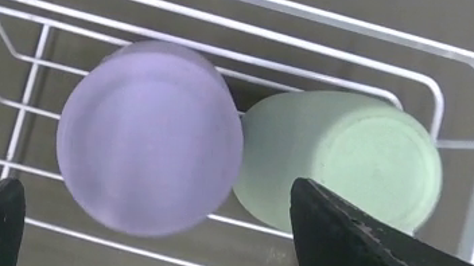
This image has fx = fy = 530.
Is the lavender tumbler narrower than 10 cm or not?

yep

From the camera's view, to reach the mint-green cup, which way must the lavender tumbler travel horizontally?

right

